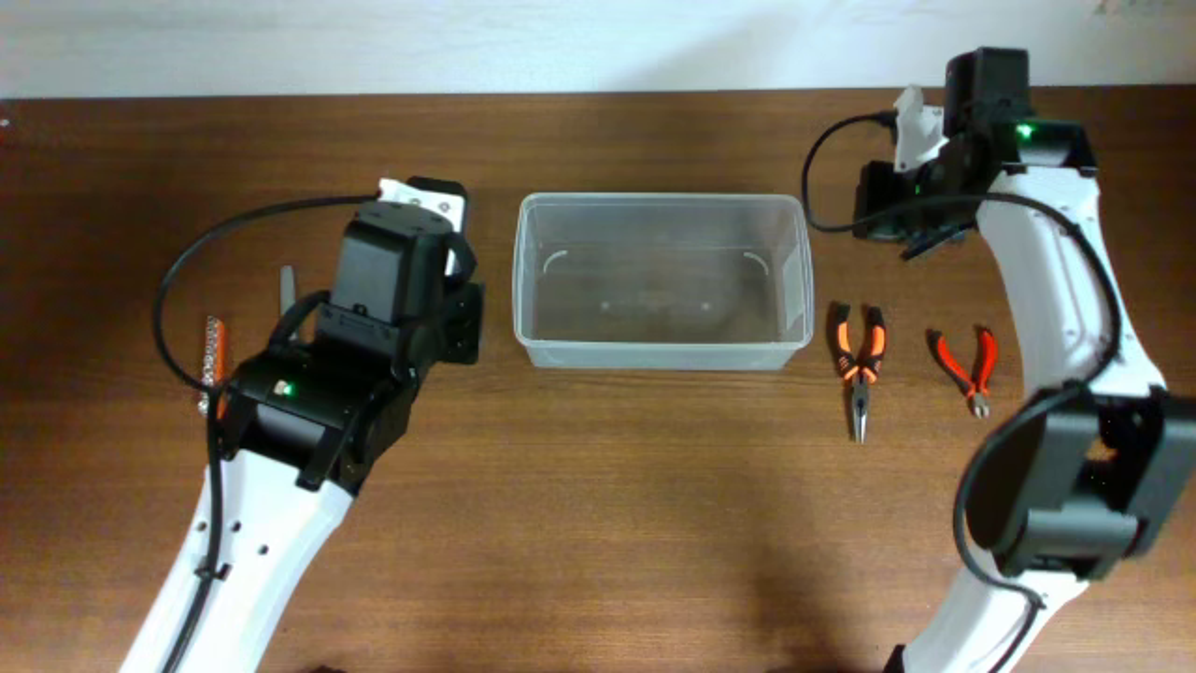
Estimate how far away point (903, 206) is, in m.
0.75
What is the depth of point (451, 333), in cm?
62.0
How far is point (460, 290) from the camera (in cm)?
60.8
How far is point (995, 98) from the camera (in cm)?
65.6
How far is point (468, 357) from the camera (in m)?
0.63
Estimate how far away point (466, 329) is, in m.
0.62
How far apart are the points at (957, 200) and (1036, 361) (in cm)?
20.0
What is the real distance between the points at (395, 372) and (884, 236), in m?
0.48
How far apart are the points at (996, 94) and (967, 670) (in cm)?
43.2
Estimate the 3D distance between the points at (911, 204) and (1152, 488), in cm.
32.6
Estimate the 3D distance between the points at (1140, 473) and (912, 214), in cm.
30.1
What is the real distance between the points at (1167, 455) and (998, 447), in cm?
8.7
